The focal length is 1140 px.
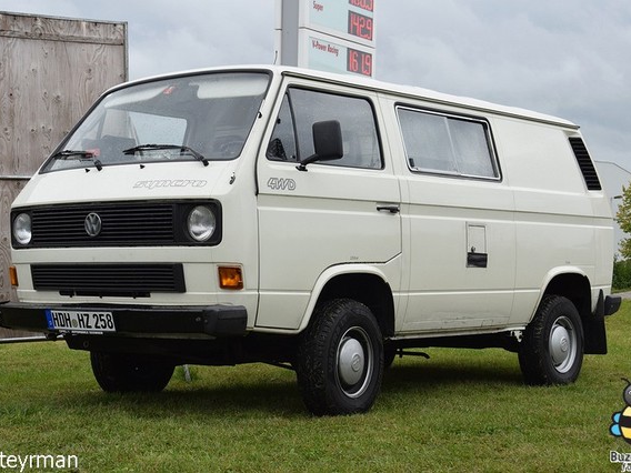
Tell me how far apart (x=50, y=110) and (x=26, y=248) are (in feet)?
11.8

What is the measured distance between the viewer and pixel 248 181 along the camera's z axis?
6.93 meters

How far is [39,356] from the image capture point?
38.7 feet

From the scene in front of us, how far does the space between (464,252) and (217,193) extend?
2.59 meters

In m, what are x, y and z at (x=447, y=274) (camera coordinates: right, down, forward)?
(0.99, 0.29, 8.50)

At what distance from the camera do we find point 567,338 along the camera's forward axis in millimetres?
9971

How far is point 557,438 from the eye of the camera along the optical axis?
6783 millimetres

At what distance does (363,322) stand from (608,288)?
3.65 m

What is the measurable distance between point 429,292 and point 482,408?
92cm

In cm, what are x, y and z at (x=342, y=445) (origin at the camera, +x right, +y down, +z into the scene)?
(15, 118, 642)

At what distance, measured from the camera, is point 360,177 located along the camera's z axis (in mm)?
7746

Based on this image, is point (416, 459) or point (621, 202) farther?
point (621, 202)

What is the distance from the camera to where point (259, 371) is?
10578 mm

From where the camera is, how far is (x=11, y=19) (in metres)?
10.8

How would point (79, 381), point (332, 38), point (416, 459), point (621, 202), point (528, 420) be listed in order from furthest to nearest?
point (621, 202), point (332, 38), point (79, 381), point (528, 420), point (416, 459)

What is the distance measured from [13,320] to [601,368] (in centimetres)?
598

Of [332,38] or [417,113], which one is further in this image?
[332,38]

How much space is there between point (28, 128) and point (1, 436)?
487cm

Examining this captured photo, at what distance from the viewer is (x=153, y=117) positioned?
25.7 feet

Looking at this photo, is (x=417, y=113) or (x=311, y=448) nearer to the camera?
(x=311, y=448)

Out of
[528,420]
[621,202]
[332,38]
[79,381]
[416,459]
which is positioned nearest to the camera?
[416,459]

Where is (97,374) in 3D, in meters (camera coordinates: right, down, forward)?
(-1.68, 1.07, 8.74)

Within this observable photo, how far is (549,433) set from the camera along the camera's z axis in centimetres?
690
